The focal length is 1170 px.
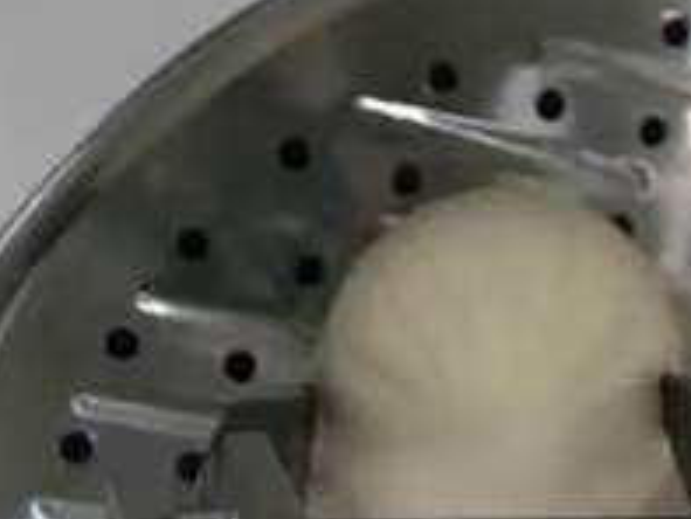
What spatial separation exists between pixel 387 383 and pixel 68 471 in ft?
0.22

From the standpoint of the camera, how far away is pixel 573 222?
0.777 ft

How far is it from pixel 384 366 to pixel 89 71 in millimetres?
187

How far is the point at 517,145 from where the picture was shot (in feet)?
0.81

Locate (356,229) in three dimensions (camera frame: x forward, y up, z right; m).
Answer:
(0.246, 0.007, 0.003)

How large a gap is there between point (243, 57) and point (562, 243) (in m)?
0.09

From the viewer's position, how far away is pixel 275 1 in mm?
171

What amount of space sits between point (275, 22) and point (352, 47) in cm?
6.8

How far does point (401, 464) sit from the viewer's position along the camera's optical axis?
0.23m

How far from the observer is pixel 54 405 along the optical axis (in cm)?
24.4

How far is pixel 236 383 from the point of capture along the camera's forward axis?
249mm

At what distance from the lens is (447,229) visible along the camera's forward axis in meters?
0.24

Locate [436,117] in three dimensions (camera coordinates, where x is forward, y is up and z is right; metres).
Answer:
(0.244, 0.030, 0.020)

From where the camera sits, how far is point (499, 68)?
0.24 m

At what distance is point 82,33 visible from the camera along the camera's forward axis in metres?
0.38

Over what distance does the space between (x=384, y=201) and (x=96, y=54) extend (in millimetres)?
166

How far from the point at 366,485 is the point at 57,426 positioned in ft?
0.21

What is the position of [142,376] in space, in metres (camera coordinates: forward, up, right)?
(0.245, -0.023, -0.041)
